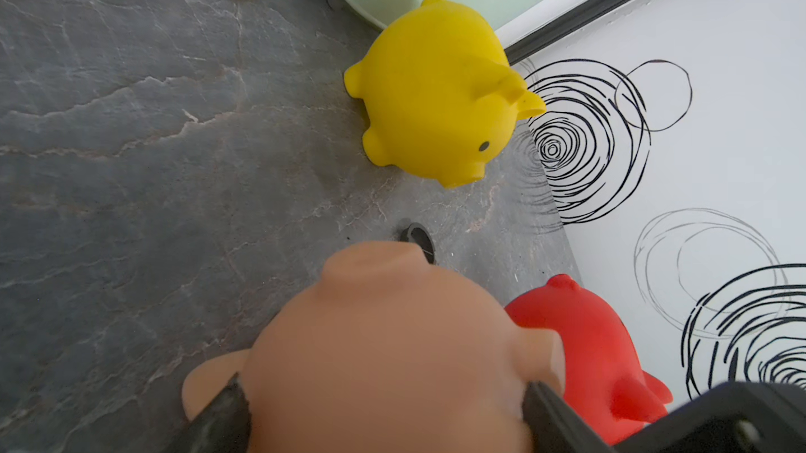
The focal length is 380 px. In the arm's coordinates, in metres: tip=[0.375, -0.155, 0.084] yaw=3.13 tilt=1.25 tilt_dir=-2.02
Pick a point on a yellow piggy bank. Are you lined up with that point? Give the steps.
Yellow piggy bank: at (430, 97)
Where the gripper would land if lowered vertically: (383, 395)
Offset right in the image ≈ 0.066 m
Offset up in the image ≈ 0.156 m
Image right, in the arm's axes = (cos(yaw), sin(yaw)) = (cos(3.13), sin(3.13)) = (-1.000, 0.012)
Image up, in the arm's axes = (-sin(yaw), cos(yaw)) = (-0.012, -1.000)
Move = offset right × image right + offset up × image up = 0.066 × (-1.000, 0.012) + 0.156 × (-0.012, -1.000) = (-0.068, -0.155) m
Target = tip + move = (0.375, -0.155) + (-0.068, -0.155) = (0.307, -0.310) m
Distance to move = √((-0.068)² + (-0.155)²) = 0.169 m
Lined up (within 0.02 m)? 0.169 ≥ 0.02, so no
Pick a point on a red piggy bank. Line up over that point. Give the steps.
Red piggy bank: at (587, 349)
Where the gripper would land if lowered vertically: (383, 395)
Offset right in the image ≈ 0.220 m
Offset up in the image ≈ 0.040 m
Image right, in the arm's axes = (cos(yaw), sin(yaw)) = (cos(3.13), sin(3.13)) = (-1.000, 0.012)
Image up, in the arm's axes = (-sin(yaw), cos(yaw)) = (-0.012, -1.000)
Move = offset right × image right + offset up × image up = 0.220 × (-1.000, 0.012) + 0.040 × (-0.012, -1.000) = (-0.220, -0.037) m
Target = tip + move = (0.375, -0.155) + (-0.220, -0.037) = (0.155, -0.192) m
Distance to move = √((-0.220)² + (-0.037)²) = 0.223 m
Lined up before the move (within 0.02 m)? 0.223 ≥ 0.02, so no
